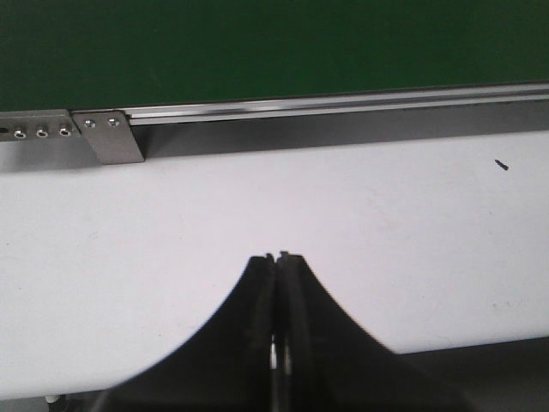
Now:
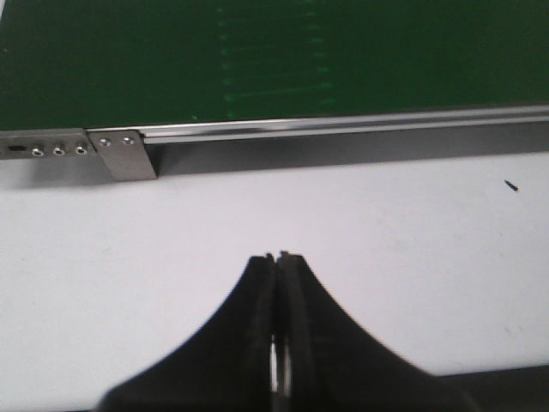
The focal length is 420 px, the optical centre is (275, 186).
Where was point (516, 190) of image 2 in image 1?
[507, 169]
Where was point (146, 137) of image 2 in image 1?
[132, 118]
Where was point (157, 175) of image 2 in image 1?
[144, 157]
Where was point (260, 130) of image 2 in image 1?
[252, 111]
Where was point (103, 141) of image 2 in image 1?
[88, 122]
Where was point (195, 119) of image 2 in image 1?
[184, 100]
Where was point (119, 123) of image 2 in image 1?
[105, 103]
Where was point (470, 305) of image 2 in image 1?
[460, 284]
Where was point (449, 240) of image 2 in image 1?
[440, 220]
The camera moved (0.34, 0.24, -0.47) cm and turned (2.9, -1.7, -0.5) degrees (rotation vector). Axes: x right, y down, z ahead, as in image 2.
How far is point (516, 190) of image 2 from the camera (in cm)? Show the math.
Same point in image 1: (507, 169)
Lens distortion: small
With the camera's turn undone = (507, 169) rotated by (-2.9, 1.7, 0.5) degrees = (523, 192)
Disparity in x = 523 − 516 = 7 px, too small to triangulate
Estimated depth ≈ 35.9 cm
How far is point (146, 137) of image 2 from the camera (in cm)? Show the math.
Same point in image 1: (132, 118)
Lens distortion: small
With the camera's turn undone = (132, 118) rotated by (-2.9, 1.7, 0.5) degrees = (147, 139)
Disparity in y = 139 − 137 = 2 px, too small to triangulate
Estimated depth ≈ 30.0 cm
